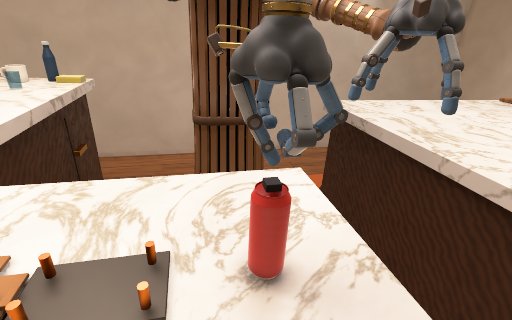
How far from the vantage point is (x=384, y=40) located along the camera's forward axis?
0.49m

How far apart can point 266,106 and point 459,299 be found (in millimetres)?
1059

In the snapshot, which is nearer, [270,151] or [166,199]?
[270,151]

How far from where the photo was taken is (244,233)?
0.59 m

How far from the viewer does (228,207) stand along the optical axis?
2.216 ft

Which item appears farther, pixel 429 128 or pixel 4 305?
pixel 429 128

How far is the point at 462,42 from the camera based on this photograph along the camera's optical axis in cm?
334.3

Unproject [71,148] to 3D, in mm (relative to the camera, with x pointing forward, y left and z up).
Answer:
(1518, 1026, 64)

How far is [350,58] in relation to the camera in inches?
123.99

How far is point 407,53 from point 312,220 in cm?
345.0

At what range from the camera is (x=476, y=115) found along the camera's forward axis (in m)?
1.56

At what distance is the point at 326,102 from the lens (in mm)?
380

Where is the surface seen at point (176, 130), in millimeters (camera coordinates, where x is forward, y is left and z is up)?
(3024, 881, 327)

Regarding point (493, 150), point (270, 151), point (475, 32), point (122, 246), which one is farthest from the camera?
point (475, 32)

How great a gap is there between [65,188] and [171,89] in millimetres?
2298

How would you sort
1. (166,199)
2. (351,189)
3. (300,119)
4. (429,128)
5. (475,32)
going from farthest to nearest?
(475,32)
(351,189)
(429,128)
(166,199)
(300,119)

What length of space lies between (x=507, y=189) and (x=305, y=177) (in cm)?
55.5

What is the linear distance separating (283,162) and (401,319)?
2.64 meters

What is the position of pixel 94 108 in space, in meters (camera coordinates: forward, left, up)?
(2.743, 1.623, 0.518)

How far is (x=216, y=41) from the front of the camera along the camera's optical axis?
1.258ft

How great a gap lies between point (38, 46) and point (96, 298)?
290.1cm

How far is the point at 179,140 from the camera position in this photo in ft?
10.10

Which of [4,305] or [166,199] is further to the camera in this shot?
[166,199]
